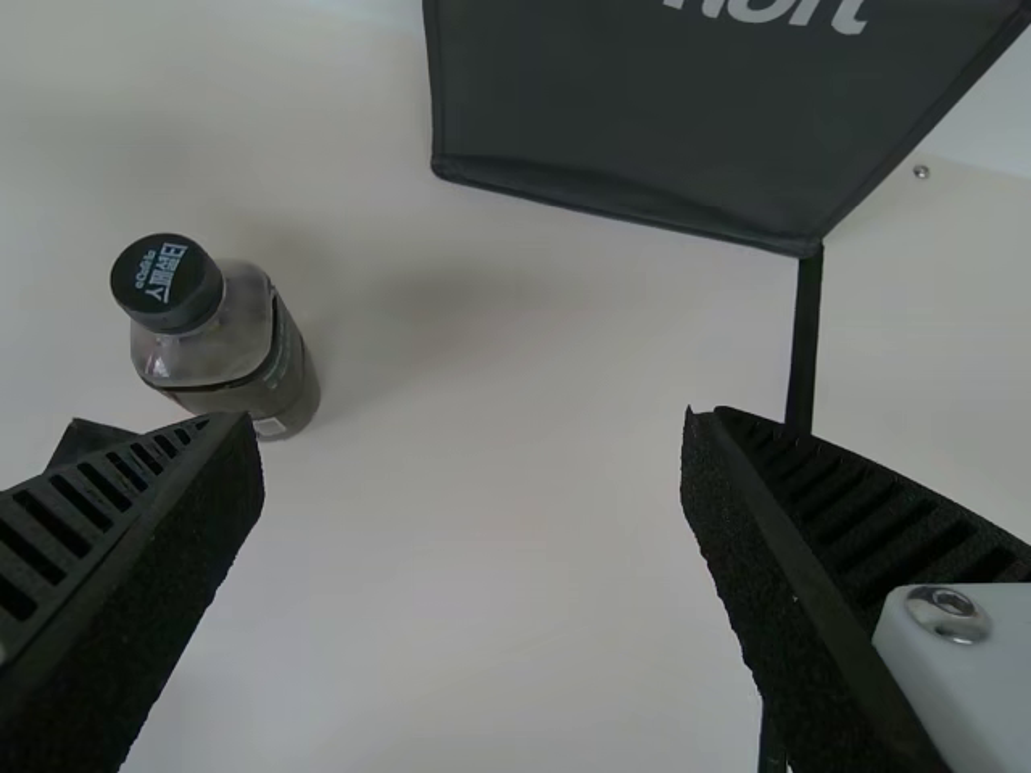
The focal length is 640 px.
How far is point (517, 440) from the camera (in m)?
0.412
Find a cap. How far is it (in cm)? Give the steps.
Position in the image: (166, 282)
Edge pixels: (130, 246), (206, 321)
Apparent size = sqrt((206 - 130)^2 + (321 - 246)^2) = 107 px
Physical size: about 4.2 cm
Depth = focal length * physical size / apparent size = 640 * 4.2 / 107 = 25.1 cm
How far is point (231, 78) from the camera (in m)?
0.492
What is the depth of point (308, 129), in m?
0.482
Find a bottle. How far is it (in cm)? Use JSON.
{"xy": [216, 342], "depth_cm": 28.3}
